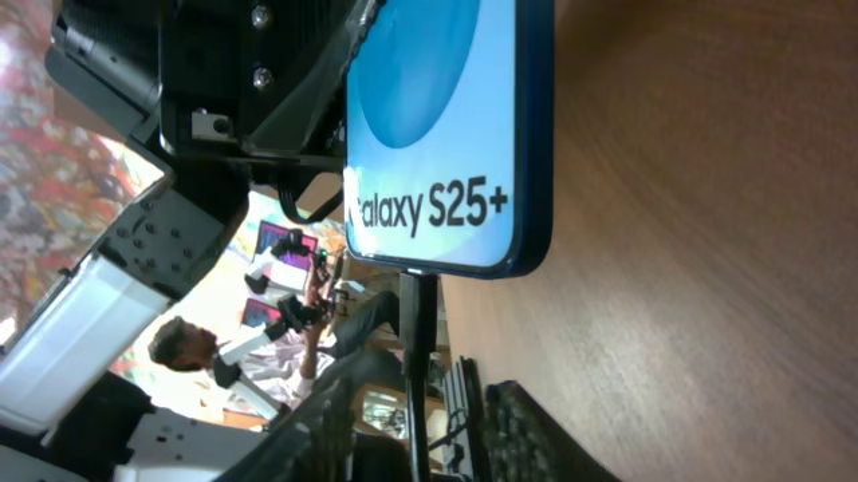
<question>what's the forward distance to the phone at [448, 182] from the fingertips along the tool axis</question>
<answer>0.006 m</answer>
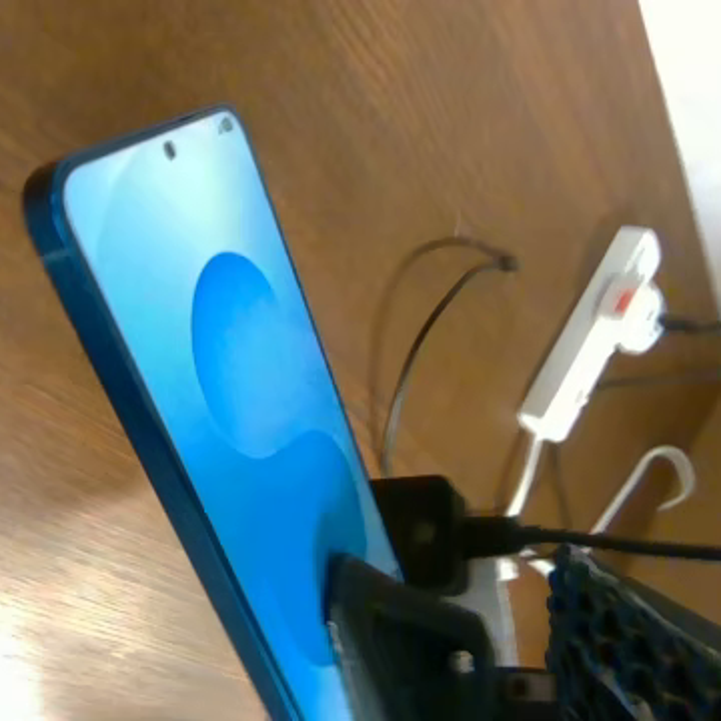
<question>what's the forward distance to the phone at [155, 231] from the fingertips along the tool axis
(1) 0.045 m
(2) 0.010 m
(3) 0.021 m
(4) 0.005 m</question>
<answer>1</answer>
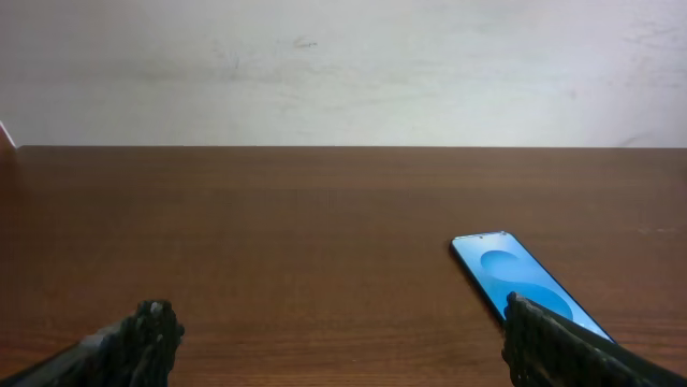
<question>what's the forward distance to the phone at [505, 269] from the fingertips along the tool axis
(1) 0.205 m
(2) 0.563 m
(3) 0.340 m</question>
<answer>1</answer>
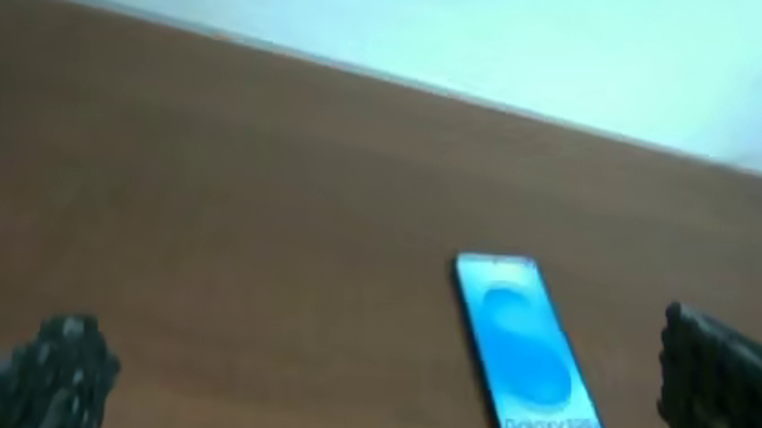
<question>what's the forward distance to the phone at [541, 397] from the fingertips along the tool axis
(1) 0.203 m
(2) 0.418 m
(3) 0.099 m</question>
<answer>1</answer>
